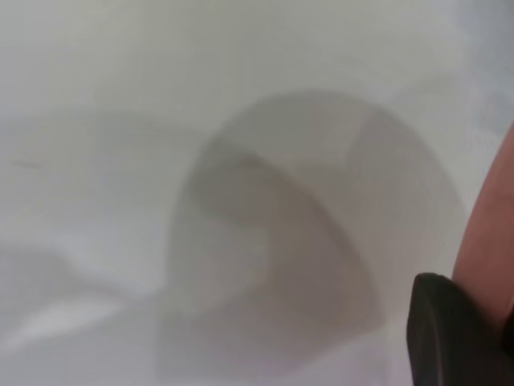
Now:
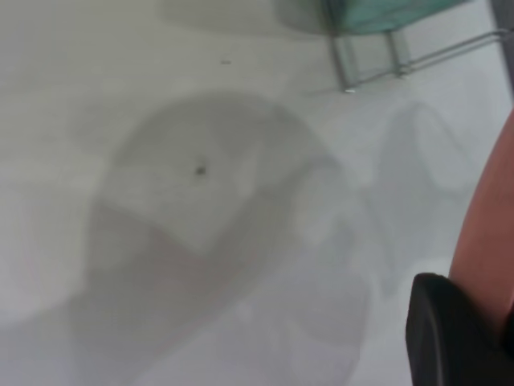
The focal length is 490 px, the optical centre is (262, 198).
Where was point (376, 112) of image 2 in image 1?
out of view
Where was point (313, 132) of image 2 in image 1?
out of view
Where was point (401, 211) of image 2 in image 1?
out of view
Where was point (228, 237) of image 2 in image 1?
out of view
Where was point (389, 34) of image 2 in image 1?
out of view
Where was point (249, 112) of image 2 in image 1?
out of view
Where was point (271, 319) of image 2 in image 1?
out of view
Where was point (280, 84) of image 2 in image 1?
out of view
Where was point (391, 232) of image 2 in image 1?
out of view
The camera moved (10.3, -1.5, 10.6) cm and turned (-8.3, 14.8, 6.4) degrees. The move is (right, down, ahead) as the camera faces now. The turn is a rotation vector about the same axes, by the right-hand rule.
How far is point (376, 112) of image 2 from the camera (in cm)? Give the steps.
Match in image 1: out of view, so can't triangulate
Depth by eye ≈ 39.5 cm
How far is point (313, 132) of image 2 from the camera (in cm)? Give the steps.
Match in image 1: out of view, so can't triangulate
Depth by eye ≈ 33.0 cm
